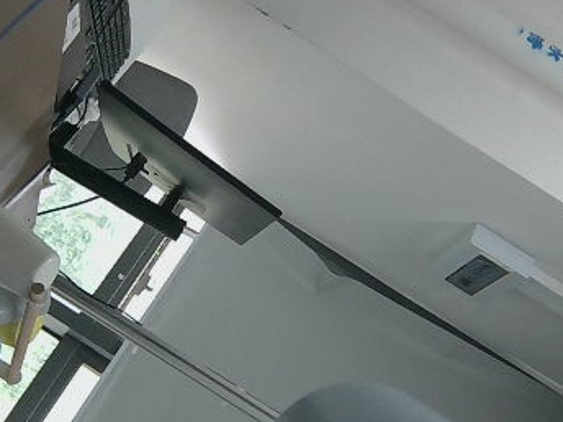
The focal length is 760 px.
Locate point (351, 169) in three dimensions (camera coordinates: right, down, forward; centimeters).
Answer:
(24.9, -15.1, 279.6)

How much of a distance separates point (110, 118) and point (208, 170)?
21.2cm

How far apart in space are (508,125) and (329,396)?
2.427 metres

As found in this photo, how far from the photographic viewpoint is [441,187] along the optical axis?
265.8cm

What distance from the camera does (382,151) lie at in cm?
264.9

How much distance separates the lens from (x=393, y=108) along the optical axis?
8.130ft

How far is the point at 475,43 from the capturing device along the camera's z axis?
258.1 cm

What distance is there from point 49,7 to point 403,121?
1816 millimetres

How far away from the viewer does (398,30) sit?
2.569 m

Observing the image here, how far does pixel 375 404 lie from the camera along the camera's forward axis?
0.761 ft

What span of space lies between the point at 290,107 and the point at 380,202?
501mm

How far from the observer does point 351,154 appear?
273.5 centimetres

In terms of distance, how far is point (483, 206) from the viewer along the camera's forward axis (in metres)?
2.643

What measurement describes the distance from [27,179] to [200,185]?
0.261 m

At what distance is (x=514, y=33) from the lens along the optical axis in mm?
2508

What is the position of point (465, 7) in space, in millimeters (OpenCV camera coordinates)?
(583, -650, 2511)

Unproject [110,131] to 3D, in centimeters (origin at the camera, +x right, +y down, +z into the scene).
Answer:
(-28.7, -13.4, 126.3)

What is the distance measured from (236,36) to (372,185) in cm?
73.1
